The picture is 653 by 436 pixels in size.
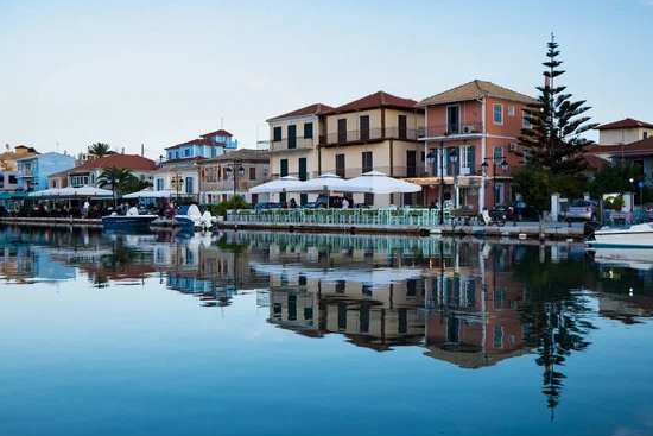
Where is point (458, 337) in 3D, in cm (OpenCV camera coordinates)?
(162, 147, 905)

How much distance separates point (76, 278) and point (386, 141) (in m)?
37.4

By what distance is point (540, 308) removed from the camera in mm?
11391

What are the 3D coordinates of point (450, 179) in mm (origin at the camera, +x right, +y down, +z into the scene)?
(8034, -2462, 47862)

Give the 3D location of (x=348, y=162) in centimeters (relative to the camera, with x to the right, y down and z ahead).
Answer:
(164, -418, 5517)

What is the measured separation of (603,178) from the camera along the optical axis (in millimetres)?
42288

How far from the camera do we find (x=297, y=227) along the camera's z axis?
141ft

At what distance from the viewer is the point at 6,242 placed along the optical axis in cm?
3227

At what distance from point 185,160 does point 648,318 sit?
67762 mm

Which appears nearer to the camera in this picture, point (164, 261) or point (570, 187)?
point (164, 261)

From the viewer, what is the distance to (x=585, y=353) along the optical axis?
8.21 m

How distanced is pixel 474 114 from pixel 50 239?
27.9m

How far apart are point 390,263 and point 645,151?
37.0 meters

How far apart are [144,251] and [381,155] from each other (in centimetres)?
2891

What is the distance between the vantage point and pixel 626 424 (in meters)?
5.78

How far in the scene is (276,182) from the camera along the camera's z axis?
44795mm

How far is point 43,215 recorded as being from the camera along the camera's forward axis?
221 ft

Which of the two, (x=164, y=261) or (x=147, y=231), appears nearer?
(x=164, y=261)

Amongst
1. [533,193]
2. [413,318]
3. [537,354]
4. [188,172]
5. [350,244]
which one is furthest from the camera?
[188,172]

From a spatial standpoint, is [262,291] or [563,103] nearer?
[262,291]

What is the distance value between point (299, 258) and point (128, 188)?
187 ft

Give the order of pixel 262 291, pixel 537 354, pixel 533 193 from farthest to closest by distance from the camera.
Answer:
pixel 533 193 > pixel 262 291 > pixel 537 354

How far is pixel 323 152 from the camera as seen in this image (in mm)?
57076
